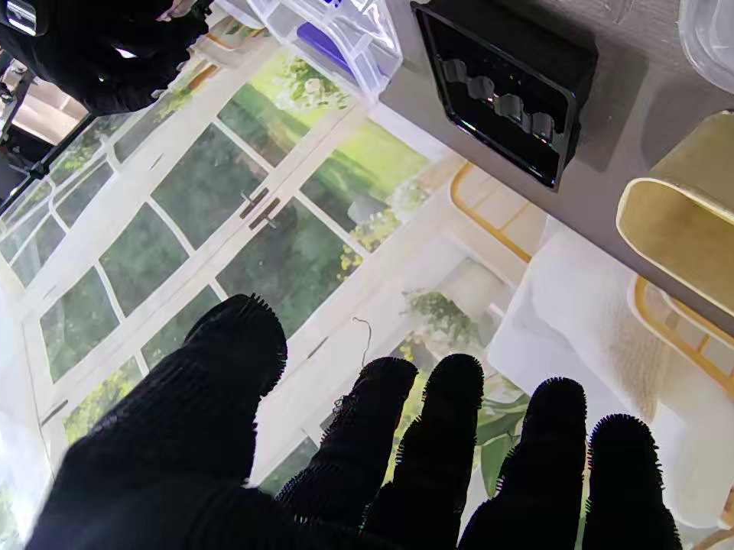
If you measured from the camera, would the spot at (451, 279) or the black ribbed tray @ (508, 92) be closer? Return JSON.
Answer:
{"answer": "black ribbed tray @ (508, 92)"}
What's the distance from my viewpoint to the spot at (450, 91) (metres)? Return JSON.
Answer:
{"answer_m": 0.408}
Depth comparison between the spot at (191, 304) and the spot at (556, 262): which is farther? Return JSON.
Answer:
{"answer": "spot at (191, 304)"}
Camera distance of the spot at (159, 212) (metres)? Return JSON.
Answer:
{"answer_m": 0.851}
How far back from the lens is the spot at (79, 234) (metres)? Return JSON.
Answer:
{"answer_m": 0.932}
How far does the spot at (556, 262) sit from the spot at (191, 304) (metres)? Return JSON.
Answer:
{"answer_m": 0.573}
